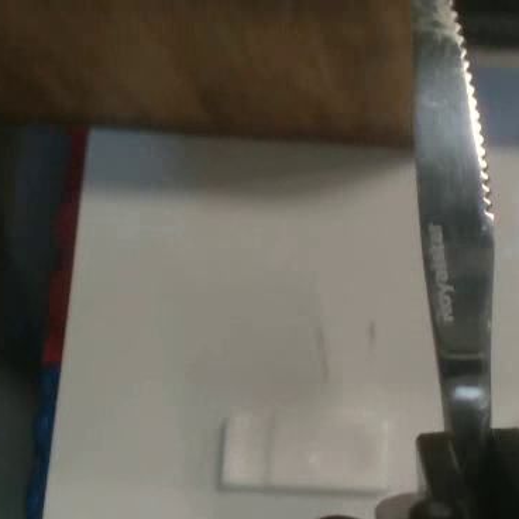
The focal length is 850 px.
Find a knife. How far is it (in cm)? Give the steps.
Location: (450, 267)
Edges: (422, 240), (493, 234)
Span in the image = √((493 - 422)² + (240 - 234)²) = 71 px
Real span ≈ 1.4 cm
Depth = focal length × real span / span in the image = 850 × 1.4 / 71 = 16.8 cm
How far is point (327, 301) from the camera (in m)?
0.382
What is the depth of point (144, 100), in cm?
36.9
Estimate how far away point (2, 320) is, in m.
0.644
